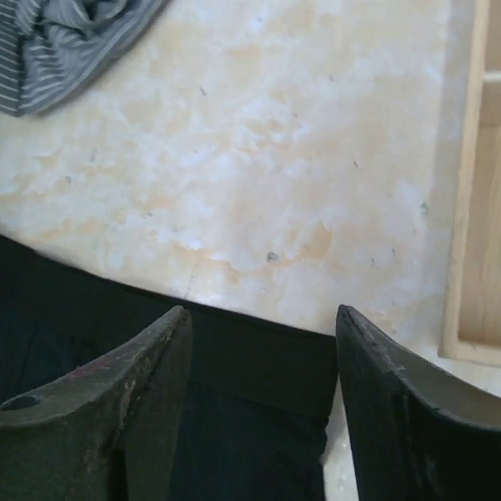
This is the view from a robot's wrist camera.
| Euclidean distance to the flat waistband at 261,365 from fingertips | 4 in |
